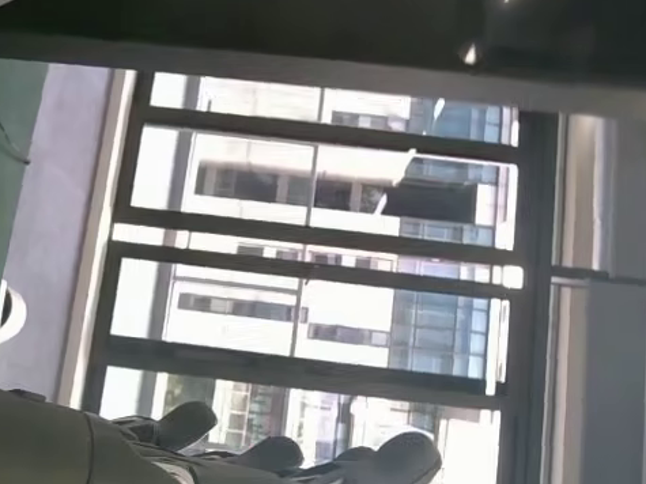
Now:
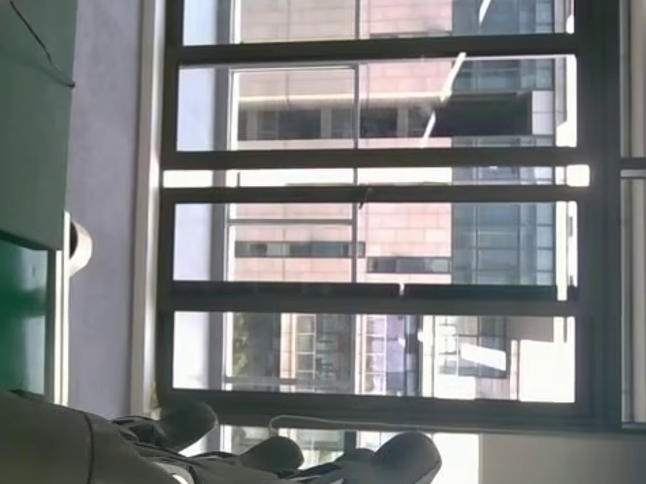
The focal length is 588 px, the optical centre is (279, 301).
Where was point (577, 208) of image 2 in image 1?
[509, 306]
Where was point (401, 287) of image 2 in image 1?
[337, 367]
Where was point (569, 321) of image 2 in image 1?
[495, 414]
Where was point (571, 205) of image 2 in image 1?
[505, 302]
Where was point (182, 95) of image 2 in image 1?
[143, 152]
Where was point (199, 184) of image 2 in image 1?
[148, 241]
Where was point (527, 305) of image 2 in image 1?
[456, 395]
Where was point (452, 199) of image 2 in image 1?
[394, 285]
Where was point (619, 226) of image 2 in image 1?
[546, 328]
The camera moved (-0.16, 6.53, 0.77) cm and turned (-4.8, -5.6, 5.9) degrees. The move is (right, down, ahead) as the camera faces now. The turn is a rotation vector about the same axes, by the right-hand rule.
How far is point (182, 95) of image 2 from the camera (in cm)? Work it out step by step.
Same point in image 1: (143, 152)
Lens distortion: small
Corrected for the turn = (143, 152) rotated by (4.8, 5.6, -5.9) degrees = (183, 114)
Parallax in y = 114 - 95 = 19 px
Pixels from centre = 114 - 301 = -187 px
Depth = (focal length * move down - pixels from centre * move ahead) / parallax = (588 * 6.53 - (-187) * 0.77) / 19 = (3839.64 - (-143.99)) / 19 = 3983.63 / 19 = 209.7 cm
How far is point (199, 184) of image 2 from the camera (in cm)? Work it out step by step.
Same point in image 1: (148, 241)
Lens distortion: small
Corrected for the turn = (148, 241) rotated by (4.8, 5.6, -5.9) degrees = (198, 203)
Parallax in y = 203 - 184 = 19 px
Pixels from centre = 203 - 301 = -98 px
Depth = (focal length * move down - pixels from centre * move ahead) / parallax = (588 * 6.53 - (-98) * 0.77) / 19 = (3839.64 - (-75.46)) / 19 = 3915.1 / 19 = 206.1 cm
